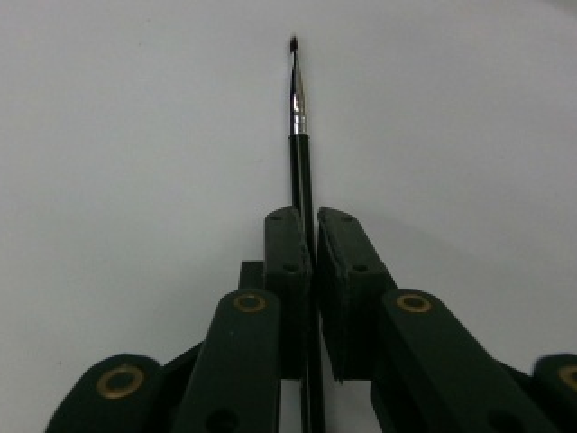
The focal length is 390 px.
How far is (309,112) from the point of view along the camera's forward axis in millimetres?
125

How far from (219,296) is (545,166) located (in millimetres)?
105

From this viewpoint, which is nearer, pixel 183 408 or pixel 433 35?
pixel 183 408

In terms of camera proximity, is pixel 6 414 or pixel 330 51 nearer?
pixel 6 414

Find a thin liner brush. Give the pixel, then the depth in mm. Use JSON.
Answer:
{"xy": [296, 100], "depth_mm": 125}

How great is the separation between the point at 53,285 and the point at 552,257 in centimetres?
14.3

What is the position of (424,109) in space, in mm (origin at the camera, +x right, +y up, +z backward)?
(43, 34, -125)

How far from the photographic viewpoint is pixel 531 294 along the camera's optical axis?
0.11m

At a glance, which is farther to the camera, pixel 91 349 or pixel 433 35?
pixel 433 35

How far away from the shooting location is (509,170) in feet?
0.39

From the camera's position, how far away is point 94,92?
4.98 inches

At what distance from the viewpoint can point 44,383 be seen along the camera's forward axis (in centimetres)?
10.3

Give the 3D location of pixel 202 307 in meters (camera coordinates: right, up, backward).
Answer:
(-0.024, -0.026, -0.109)

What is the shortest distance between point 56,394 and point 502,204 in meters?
0.14

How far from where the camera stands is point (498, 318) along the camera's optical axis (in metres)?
0.11

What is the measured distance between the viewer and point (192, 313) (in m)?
0.11

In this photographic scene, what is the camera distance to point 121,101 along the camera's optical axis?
0.412 ft
